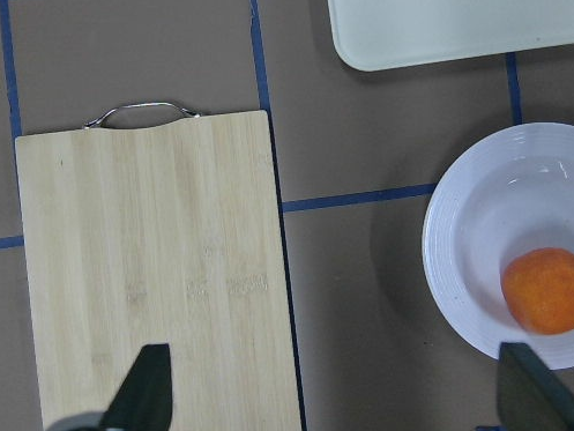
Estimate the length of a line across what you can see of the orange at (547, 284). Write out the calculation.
Physical size ≈ 6.9 cm
Edge pixels: (534, 251), (566, 330)
Size in the image = √((566 − 534)² + (330 − 251)²) = 85 px
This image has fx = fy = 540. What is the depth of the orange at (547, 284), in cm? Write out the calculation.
Distance = focal length × physical size ÷ size in the image = 540 × 6.9 ÷ 85 = 43.8 cm
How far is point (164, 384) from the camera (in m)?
0.141
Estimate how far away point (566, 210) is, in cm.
50.8
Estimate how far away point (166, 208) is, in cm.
50.3
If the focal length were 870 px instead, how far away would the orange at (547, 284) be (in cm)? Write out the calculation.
Distance = focal length × physical size ÷ size in the image = 870 × 6.9 ÷ 85 = 70.6 cm
